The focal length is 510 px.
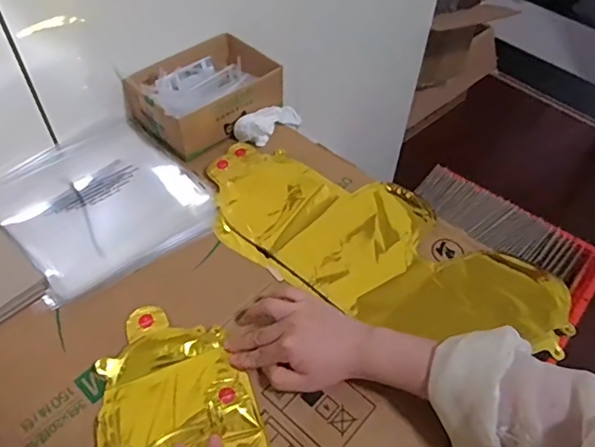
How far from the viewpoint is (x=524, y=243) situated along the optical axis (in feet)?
3.22

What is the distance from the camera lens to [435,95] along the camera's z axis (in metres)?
2.14

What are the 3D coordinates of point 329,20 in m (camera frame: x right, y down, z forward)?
(0.085, -0.549, 1.387)

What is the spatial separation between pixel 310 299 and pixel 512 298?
0.23 metres

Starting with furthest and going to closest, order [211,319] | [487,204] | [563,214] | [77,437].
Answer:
[563,214] → [487,204] → [211,319] → [77,437]

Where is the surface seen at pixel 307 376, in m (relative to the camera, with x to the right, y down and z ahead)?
(0.009, 0.142, 0.474)

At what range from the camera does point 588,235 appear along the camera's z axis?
203.6 centimetres

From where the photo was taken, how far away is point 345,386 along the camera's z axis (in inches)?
19.78

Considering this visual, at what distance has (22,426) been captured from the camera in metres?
0.47

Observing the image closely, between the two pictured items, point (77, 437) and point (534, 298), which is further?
point (534, 298)

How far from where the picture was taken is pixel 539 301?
57.1 centimetres

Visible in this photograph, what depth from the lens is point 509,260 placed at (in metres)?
0.61

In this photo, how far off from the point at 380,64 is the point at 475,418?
117.8 cm

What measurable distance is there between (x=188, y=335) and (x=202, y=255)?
10.9 centimetres

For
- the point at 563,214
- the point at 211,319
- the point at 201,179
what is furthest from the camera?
the point at 563,214

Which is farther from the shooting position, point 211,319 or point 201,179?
point 201,179

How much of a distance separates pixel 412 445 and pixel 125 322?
0.31 m

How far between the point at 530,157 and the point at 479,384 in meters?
1.83

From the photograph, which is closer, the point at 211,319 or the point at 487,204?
the point at 211,319

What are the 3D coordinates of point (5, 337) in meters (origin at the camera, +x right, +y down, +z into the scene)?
(-0.295, 0.115, 0.519)

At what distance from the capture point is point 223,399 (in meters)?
0.48

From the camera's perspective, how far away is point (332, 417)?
1.588 ft

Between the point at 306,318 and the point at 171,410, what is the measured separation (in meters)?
0.15
